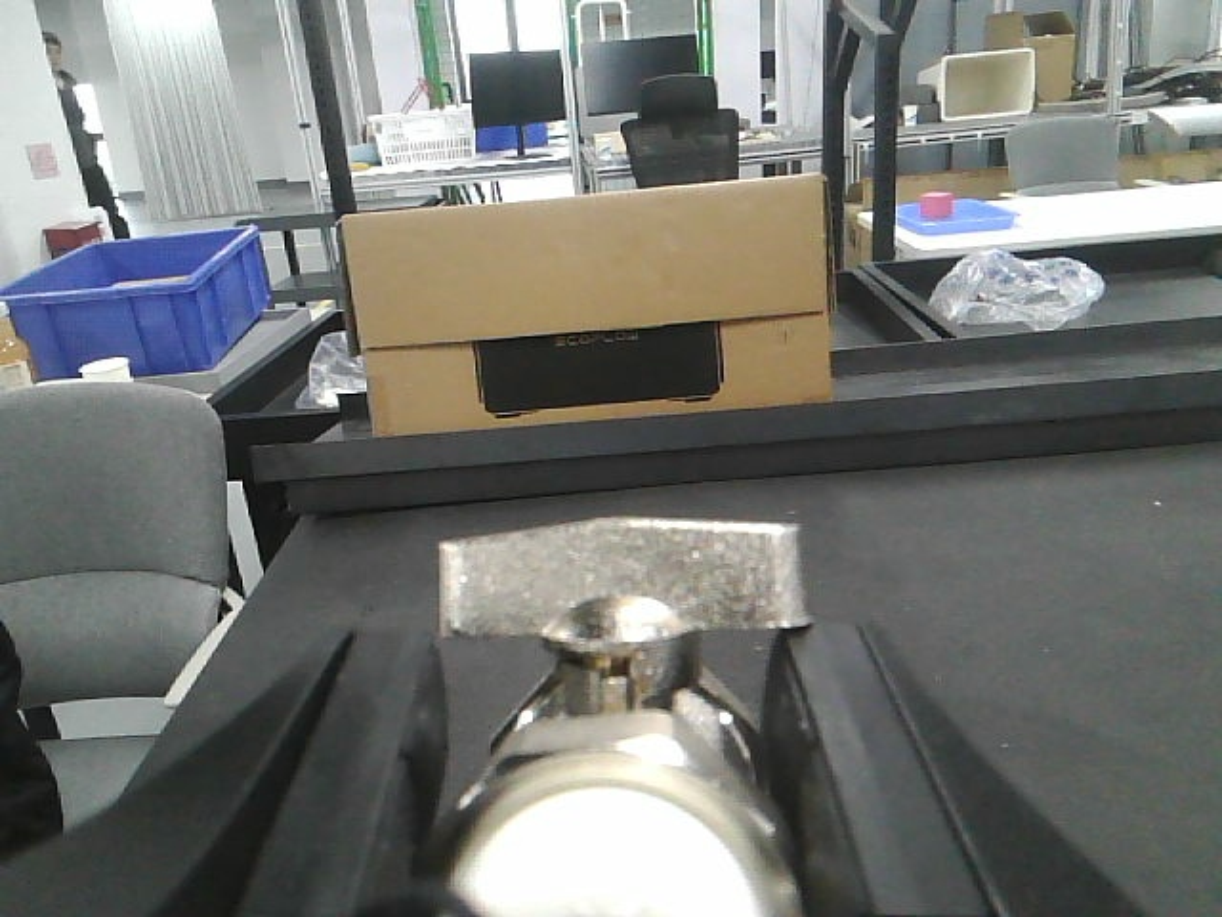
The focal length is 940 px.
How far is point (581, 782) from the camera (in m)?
0.08
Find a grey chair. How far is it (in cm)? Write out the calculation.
Location: (104, 516)
Opposite edges: (113, 384), (113, 696)
Size in the image = 696 − 384 = 312 px
True size ≈ 38.1 cm
Distance = focal length × true size ÷ size in the image = 940 × 38.1 ÷ 312 = 114.8 cm
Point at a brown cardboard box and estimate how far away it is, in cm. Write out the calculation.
Location: (590, 298)
Opposite edges: (350, 327), (831, 287)
Size in the image = √((831 − 350)² + (327 − 287)²) = 483 px
True size ≈ 45.8 cm
Distance = focal length × true size ÷ size in the image = 940 × 45.8 ÷ 483 = 89.1 cm
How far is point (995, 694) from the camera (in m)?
0.61
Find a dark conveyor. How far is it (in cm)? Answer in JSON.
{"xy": [1030, 575], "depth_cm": 73.8}
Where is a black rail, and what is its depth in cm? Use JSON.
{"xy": [764, 428], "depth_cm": 91.1}
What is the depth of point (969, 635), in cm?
67.2
